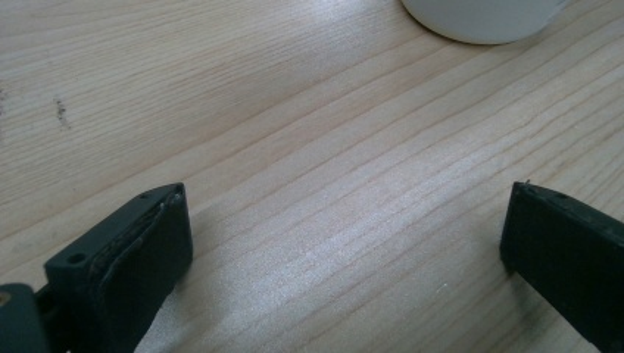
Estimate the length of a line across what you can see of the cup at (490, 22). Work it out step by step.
Physical span ≈ 5.7 cm
Edges: (418, 22), (549, 22)
Span in pixels = 549 − 418 = 131 px
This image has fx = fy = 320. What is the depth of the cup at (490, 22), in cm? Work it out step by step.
Depth = focal length × physical span ÷ span in pixels = 320 × 5.7 ÷ 131 = 13.9 cm
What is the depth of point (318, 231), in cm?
10.7
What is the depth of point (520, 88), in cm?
13.2
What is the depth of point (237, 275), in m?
0.100
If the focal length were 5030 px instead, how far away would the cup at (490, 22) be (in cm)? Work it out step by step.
Depth = focal length × physical span ÷ span in pixels = 5030 × 5.7 ÷ 131 = 218.9 cm
